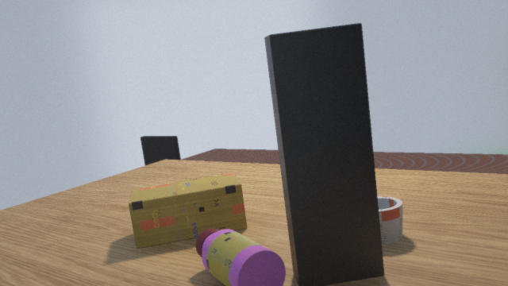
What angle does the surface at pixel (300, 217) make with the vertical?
0°
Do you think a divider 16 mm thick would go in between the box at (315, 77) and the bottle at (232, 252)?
No
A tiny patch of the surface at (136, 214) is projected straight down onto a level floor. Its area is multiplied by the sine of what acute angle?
0°
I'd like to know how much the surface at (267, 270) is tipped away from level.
90°
